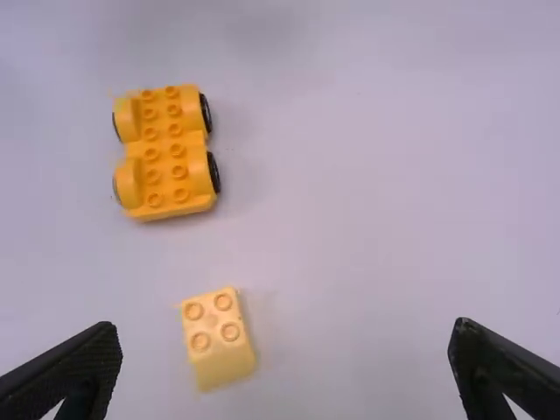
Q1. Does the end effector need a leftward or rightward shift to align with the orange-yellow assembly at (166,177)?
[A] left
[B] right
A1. [A]

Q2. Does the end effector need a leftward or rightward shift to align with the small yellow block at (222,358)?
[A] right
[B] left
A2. [B]

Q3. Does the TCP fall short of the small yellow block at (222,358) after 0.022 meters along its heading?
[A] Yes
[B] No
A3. [A]

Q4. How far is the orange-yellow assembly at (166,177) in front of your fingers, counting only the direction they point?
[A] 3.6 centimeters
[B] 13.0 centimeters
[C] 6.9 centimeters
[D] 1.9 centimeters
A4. [B]

